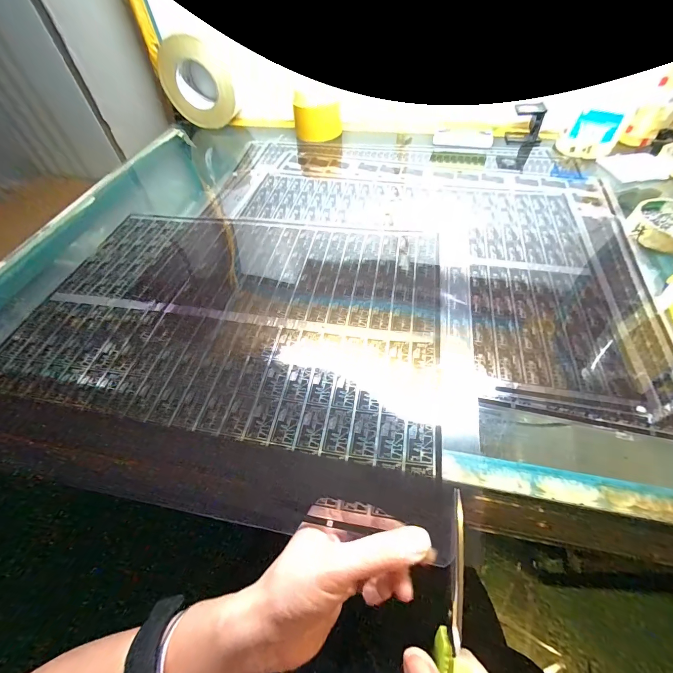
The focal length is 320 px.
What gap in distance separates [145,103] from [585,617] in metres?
1.759

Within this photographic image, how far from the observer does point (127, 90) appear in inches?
32.33

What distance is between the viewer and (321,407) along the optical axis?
27.1 cm

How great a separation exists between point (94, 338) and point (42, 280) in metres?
0.226

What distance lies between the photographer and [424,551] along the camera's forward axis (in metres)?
0.192

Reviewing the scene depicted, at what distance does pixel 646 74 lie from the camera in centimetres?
48.7

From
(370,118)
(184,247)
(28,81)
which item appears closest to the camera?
(184,247)

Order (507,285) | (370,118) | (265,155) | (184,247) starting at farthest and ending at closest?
1. (370,118)
2. (265,155)
3. (184,247)
4. (507,285)

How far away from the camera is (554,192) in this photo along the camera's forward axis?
1.479 feet

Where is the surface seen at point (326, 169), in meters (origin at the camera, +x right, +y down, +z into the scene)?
(-0.017, -0.276, 0.522)

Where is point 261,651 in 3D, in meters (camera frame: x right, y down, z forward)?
(-0.044, 0.185, 0.186)

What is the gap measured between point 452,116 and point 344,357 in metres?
0.599

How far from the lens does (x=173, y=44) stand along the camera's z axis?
560 mm

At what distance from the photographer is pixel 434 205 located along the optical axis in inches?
17.32

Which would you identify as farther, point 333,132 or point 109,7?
point 109,7

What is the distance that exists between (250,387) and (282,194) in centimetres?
32.0

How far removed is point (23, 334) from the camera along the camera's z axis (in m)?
0.335

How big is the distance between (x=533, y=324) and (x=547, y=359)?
0.042m

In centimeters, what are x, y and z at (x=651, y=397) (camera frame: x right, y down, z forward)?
(25.7, 4.9, 25.8)

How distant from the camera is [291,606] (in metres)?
0.181

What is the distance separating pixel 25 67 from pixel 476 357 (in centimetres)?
119.6

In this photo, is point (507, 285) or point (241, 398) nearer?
point (241, 398)
